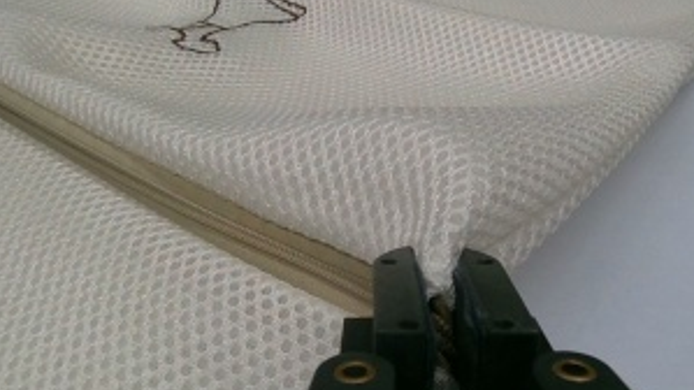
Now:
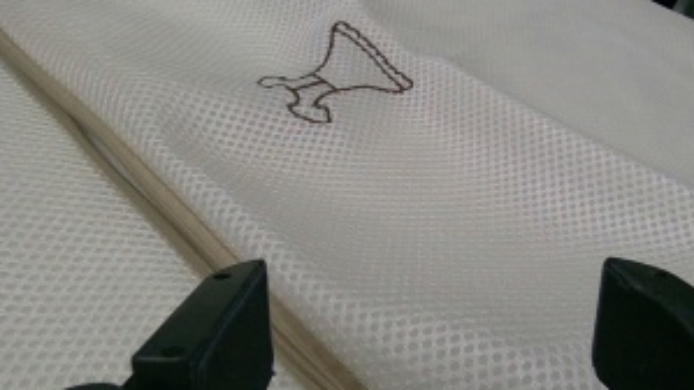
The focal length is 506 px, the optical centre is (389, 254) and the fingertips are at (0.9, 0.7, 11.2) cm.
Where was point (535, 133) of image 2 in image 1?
[432, 22]
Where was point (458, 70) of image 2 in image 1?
out of view
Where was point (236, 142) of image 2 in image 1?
[110, 64]
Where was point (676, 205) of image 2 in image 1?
[579, 49]
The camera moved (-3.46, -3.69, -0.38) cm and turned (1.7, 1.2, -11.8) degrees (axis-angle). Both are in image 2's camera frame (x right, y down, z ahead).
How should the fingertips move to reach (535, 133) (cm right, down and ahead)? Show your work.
In image 1: (432, 22)
Lens distortion: small
Corrected for the turn = (432, 22) rotated by (-1.7, -1.2, 11.8) degrees = (465, 53)
Disparity in y = 53 - 133 = -80 px
Pixels from centre = 53 - 254 = -201 px
Depth = (focal length * move down - pixels from centre * move ahead) / disparity = (506 * (-3.69) - (-201) * (-0.38)) / (-80) = (-1867.14 - 76.38) / (-80) = -1943.52 / (-80) = 24.3 cm
Right of the camera = (x - centre x) * depth / focal length = (535 - 389) * 24.3 / 506 = 7.0 cm
Down from the camera = (y - centre y) * depth / focal length = (133 - 254) * 24.3 / 506 = -5.8 cm
From the fingertips = (right, down, depth) - fingertips = (7.0, -5.8, 24.3) - (0.9, 0.7, 11.2) = (6.1, -6.5, 13.1) cm
Between the fingers? no
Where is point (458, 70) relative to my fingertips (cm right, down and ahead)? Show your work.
In image 1: out of view, so can't triangulate
Estimated depth ~ 26.8 cm
Right of the camera = (x - centre x) * depth / focal length = (458 - 389) * 26.8 / 506 = 3.7 cm
Down from the camera = (y - centre y) * depth / focal length = (70 - 254) * 26.8 / 506 = -9.7 cm
From the fingertips = (right, down, depth) - fingertips = (3.7, -9.7, 26.8) - (0.9, 0.7, 11.2) = (2.8, -10.4, 15.6) cm
Between the fingers? no
